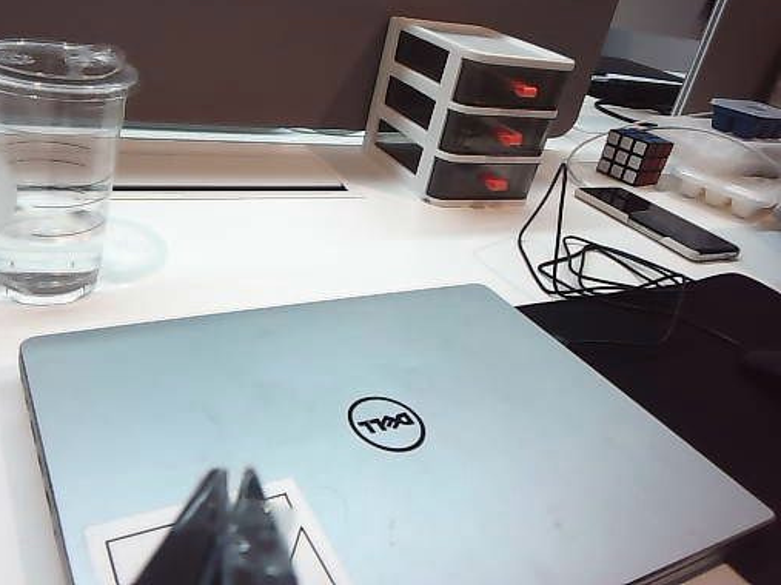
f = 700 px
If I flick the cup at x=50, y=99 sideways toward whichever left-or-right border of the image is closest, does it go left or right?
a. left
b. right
a
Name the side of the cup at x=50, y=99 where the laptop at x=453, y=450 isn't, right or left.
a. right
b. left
b
